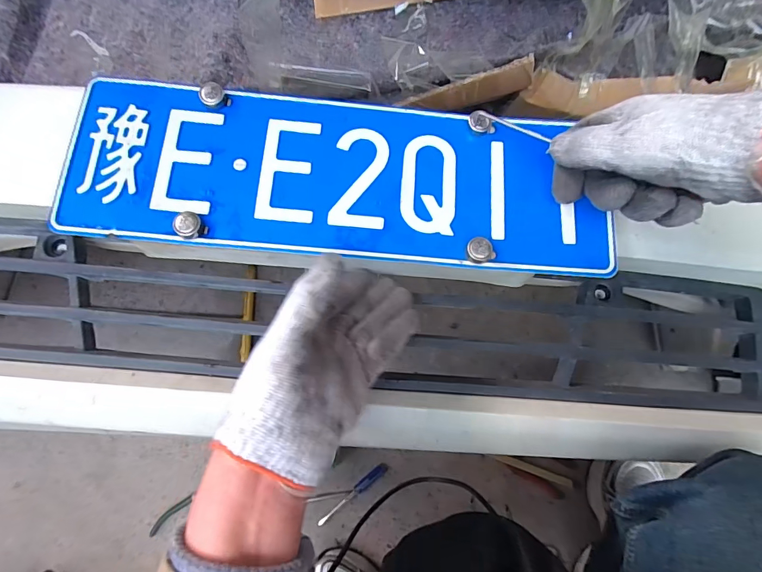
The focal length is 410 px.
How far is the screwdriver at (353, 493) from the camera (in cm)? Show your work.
Edges: (317, 523), (387, 464)
Physical size parallel to the image plane ≈ 14.4 cm
Size in the image = √((387 − 317)² + (523 − 464)²) = 92 px
Distance = focal length × physical size / size in the image = 410 × 14.4 / 92 = 64.2 cm
